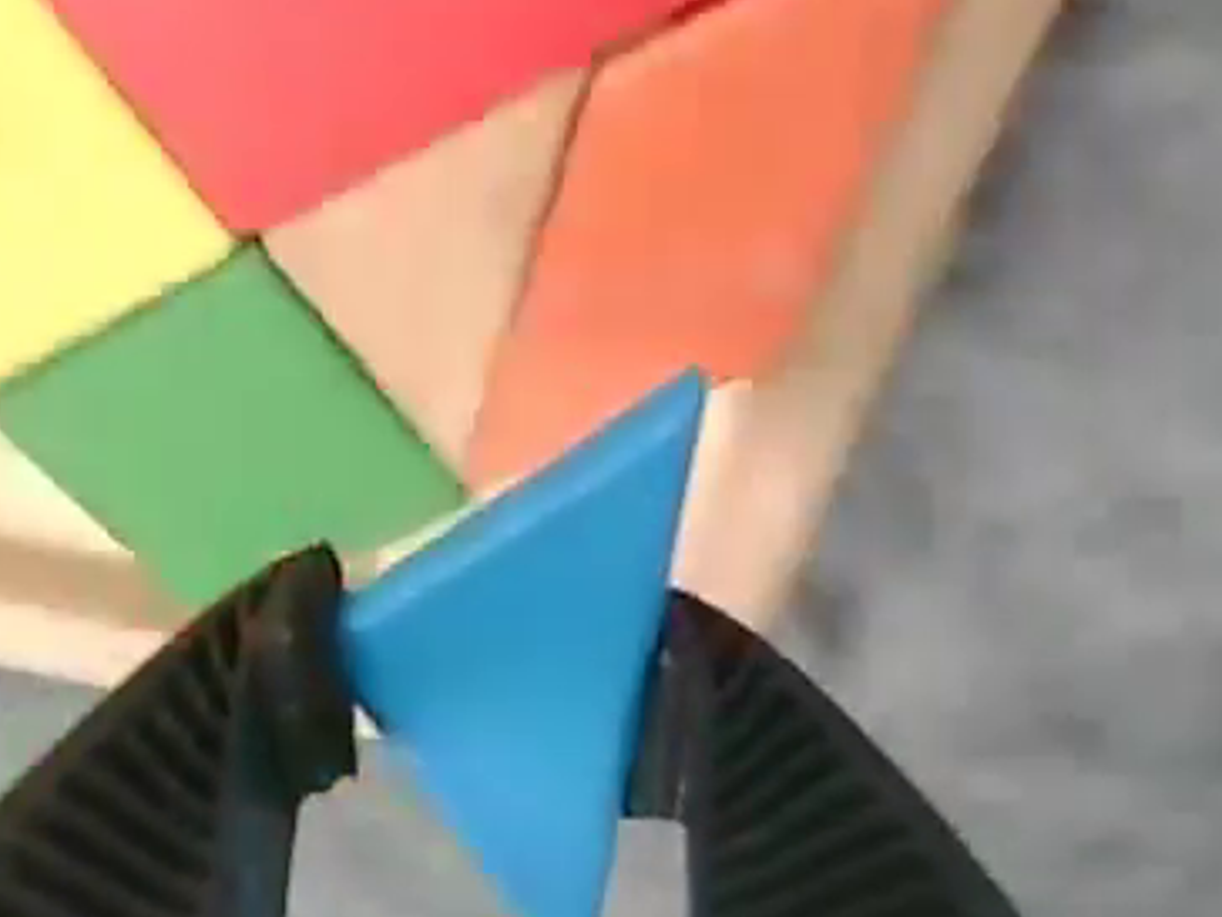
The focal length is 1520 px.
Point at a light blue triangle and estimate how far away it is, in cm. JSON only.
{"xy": [505, 643], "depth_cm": 12.3}
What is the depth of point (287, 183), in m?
0.142
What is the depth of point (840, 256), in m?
0.145
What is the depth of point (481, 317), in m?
0.154
